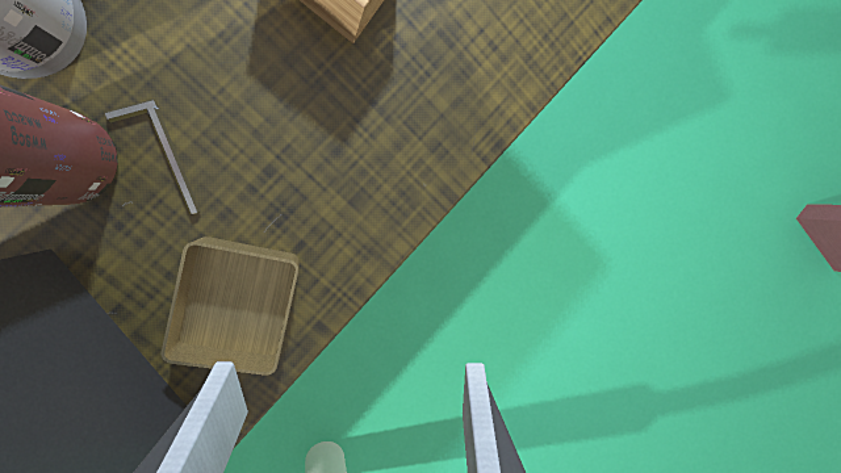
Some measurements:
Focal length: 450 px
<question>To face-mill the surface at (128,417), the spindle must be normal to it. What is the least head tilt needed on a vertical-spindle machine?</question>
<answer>Around 90 degrees</answer>
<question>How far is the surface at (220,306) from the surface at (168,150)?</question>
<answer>Around 4 in</answer>
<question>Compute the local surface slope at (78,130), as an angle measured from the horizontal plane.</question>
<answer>Around 90 degrees</answer>
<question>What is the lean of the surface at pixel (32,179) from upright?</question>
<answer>Around 0 degrees</answer>
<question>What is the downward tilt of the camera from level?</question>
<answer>Around 75 degrees</answer>
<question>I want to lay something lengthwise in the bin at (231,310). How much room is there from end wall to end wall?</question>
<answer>Around 3 in</answer>
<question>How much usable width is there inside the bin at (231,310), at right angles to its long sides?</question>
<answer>Around 2 in</answer>
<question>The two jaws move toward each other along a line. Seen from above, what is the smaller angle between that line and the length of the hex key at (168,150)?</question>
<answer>Around 71 degrees</answer>
